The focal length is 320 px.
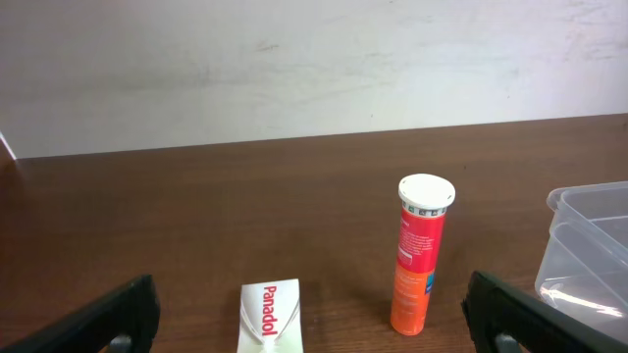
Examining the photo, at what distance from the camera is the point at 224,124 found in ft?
1.984

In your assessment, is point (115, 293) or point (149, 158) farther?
point (149, 158)

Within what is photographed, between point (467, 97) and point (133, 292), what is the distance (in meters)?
0.652

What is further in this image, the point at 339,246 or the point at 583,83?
the point at 583,83

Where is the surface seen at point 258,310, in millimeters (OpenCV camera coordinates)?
(-44, 106, 252)

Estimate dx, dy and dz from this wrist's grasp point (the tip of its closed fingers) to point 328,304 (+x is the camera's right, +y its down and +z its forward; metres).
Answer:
(0.014, 0.082, 0.195)

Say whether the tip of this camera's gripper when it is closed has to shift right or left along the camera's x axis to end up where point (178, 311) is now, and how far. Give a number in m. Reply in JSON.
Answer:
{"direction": "left", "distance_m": 0.125}

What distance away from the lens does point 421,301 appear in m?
0.237

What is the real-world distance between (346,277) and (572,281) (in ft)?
0.607

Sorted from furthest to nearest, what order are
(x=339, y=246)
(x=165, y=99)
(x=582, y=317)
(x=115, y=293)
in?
1. (x=165, y=99)
2. (x=339, y=246)
3. (x=582, y=317)
4. (x=115, y=293)

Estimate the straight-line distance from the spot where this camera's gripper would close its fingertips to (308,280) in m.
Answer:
0.231

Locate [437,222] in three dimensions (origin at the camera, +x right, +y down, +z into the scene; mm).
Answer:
(77, 28, 198)

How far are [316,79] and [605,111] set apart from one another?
593 mm

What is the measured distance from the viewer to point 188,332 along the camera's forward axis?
27.3 cm

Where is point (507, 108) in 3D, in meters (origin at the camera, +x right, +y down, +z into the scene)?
(0.381, -0.136, 0.623)

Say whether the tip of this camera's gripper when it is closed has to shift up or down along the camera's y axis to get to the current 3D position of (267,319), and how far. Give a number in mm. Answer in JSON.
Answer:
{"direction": "down", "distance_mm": 76}

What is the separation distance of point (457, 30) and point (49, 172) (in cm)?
75.7

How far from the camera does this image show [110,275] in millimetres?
338

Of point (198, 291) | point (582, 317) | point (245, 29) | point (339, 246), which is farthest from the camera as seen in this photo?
point (245, 29)

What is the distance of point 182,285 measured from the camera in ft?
1.044

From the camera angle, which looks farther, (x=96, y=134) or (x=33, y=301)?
(x=96, y=134)

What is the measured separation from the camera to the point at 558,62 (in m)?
0.585

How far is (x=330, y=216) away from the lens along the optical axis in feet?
1.327

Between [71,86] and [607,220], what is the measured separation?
0.756 metres

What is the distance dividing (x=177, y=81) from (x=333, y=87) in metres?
0.278

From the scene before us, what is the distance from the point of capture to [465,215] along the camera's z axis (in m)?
0.390

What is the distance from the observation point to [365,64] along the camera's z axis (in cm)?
56.7
